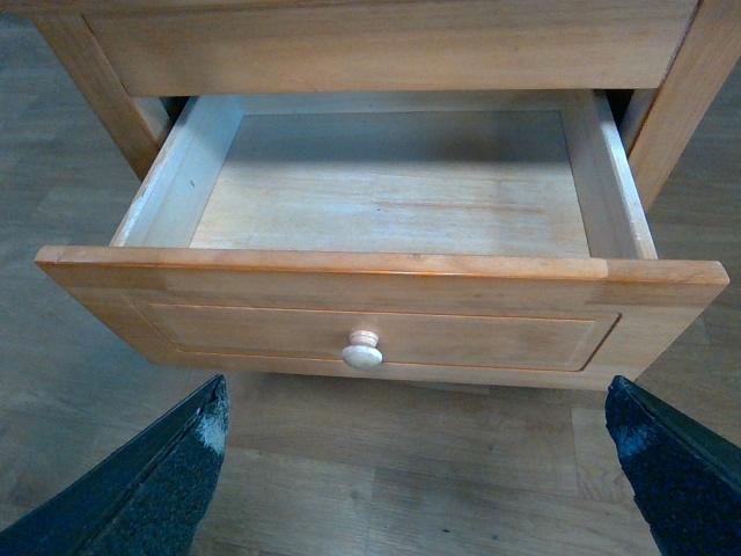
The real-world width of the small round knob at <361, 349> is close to 2.1 centimeters.
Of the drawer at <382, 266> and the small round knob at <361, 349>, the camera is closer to the drawer.
